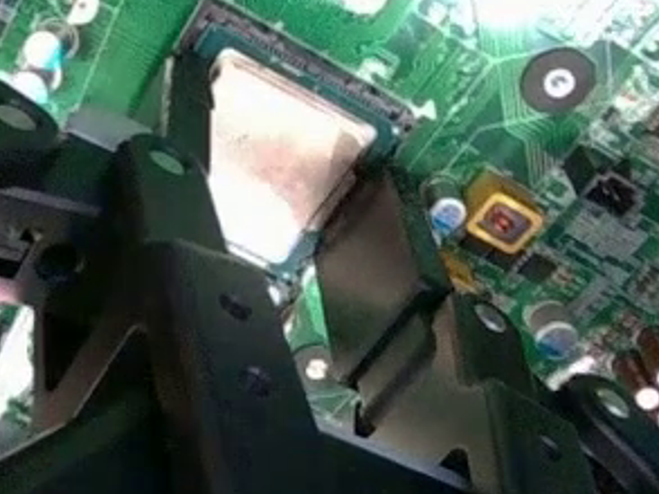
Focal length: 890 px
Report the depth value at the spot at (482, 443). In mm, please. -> I'd say 101 millimetres.
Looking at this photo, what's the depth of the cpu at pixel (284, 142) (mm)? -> Roughly 153 millimetres from the viewpoint.
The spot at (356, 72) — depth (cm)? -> I'd say 15.4 centimetres.
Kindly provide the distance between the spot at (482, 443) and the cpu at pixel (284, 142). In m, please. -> roughly 0.070 metres
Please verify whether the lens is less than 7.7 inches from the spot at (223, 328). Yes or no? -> yes
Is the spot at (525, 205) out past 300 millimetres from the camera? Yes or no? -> no
